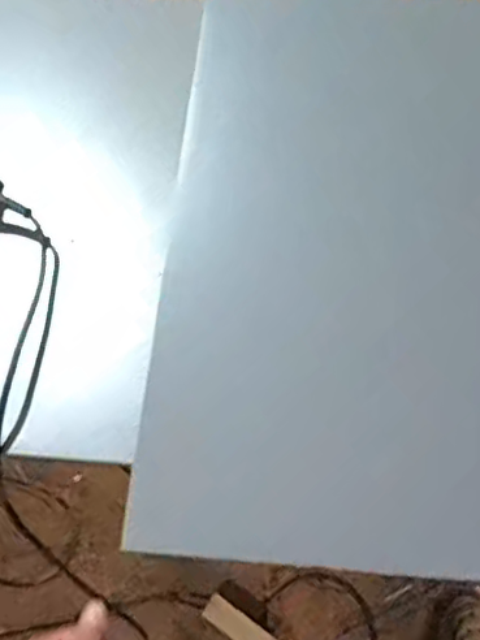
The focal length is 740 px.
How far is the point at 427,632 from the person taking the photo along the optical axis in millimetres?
1397

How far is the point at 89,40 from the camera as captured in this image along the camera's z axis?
37.17 inches

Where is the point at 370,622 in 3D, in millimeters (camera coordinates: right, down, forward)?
(251, 569, 1427)

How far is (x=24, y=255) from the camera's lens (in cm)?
76.8

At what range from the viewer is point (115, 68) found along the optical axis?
3.172ft

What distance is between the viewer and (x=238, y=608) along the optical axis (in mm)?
1455

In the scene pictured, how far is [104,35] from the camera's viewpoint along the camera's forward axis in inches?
37.06

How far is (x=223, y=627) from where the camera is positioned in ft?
4.733

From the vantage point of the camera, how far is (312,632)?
143.7 centimetres

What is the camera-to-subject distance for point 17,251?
2.529 ft
